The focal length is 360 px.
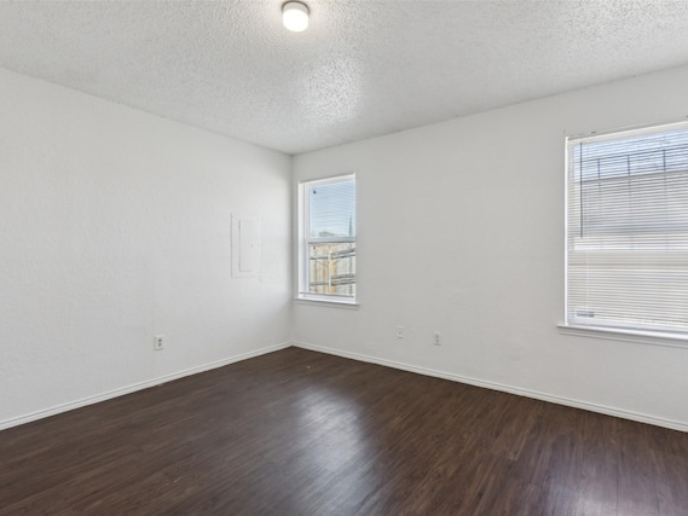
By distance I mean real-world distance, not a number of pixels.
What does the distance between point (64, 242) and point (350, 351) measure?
304 centimetres

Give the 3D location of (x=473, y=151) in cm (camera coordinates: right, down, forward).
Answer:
(125, -103, 350)

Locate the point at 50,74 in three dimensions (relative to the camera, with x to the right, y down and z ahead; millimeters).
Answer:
(-2221, -1390, 2745)

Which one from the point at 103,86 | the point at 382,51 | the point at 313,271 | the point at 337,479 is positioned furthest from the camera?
the point at 313,271

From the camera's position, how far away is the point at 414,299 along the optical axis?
12.8ft

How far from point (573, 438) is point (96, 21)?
4.02m

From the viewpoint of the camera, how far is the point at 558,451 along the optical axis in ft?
7.59

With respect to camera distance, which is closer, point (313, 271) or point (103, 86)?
point (103, 86)

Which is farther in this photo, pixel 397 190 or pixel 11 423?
pixel 397 190

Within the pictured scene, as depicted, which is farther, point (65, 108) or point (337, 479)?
point (65, 108)

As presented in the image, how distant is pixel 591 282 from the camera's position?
2961 millimetres

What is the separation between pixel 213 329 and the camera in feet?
13.3

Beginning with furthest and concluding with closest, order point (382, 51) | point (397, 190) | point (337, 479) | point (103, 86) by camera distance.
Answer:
1. point (397, 190)
2. point (103, 86)
3. point (382, 51)
4. point (337, 479)

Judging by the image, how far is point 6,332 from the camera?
8.74 feet

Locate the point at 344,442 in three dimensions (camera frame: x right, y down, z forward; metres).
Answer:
(0.00, 1.24, 2.43)

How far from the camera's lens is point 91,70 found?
8.85 ft

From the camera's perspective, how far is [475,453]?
2287 millimetres

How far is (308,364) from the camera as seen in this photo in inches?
164

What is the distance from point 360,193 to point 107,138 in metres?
2.56

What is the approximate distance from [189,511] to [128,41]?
2.78 m

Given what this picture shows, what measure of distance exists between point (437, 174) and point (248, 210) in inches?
89.0

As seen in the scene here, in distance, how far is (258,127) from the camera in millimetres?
3887

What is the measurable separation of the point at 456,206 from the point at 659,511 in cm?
258
